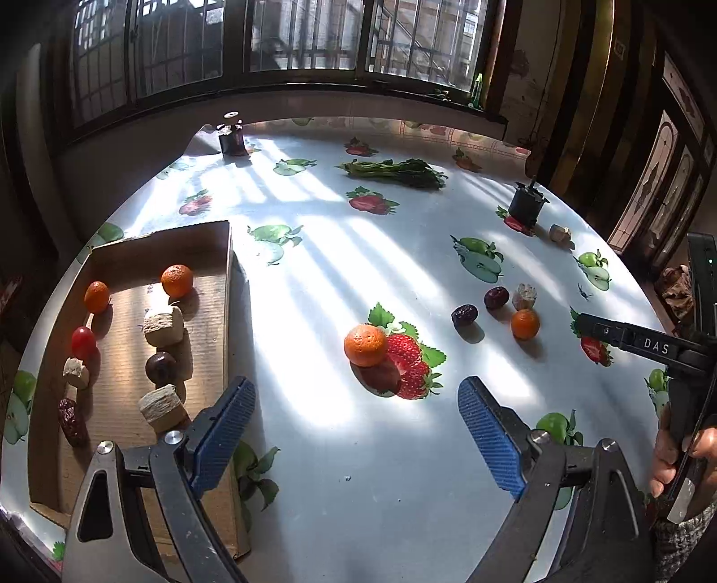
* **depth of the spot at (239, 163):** 46.8 cm
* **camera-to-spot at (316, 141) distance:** 56.8 cm
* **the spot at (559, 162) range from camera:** 99.4 cm
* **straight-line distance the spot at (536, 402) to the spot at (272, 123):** 73.6 cm
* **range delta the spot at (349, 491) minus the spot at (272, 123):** -40.4 cm
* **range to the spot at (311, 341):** 22.1 cm
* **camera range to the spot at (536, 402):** 19.7 cm
